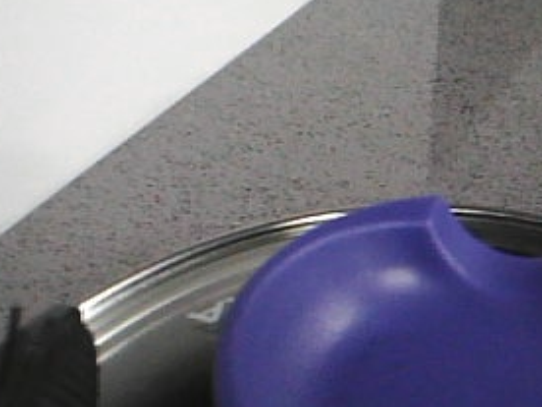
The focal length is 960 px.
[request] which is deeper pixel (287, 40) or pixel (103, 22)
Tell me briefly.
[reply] Pixel (287, 40), I'd say.
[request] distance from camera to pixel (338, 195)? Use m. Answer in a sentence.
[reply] It's 0.439 metres away.
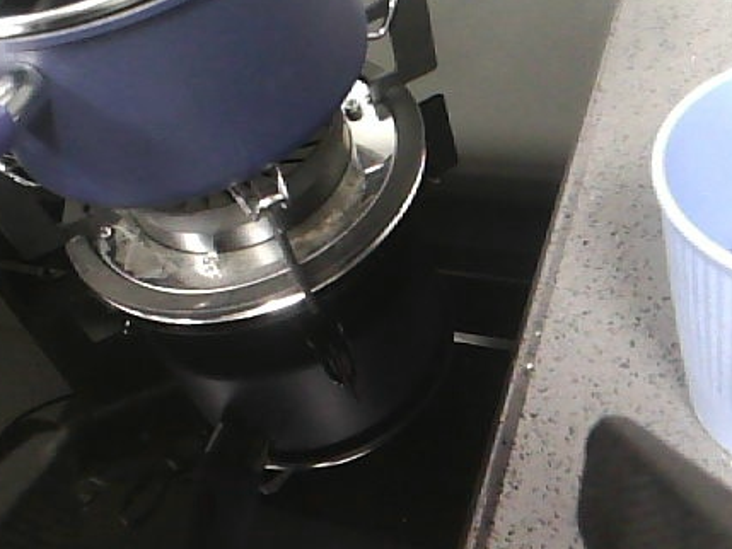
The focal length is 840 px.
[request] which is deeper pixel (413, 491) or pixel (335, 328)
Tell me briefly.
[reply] Pixel (335, 328), I'd say.
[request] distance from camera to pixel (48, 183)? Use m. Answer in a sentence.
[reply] It's 0.313 metres away.
